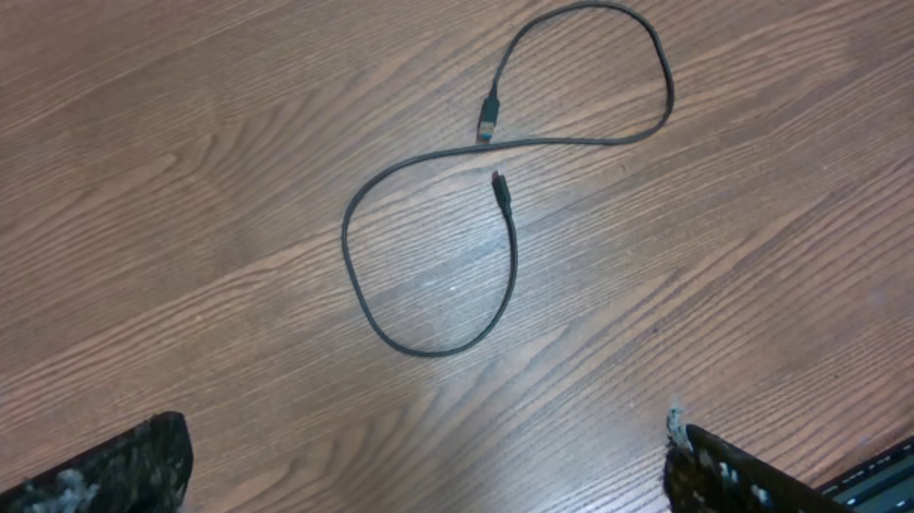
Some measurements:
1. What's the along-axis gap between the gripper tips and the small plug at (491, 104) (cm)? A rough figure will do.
Still 38cm.
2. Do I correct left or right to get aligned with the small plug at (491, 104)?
right
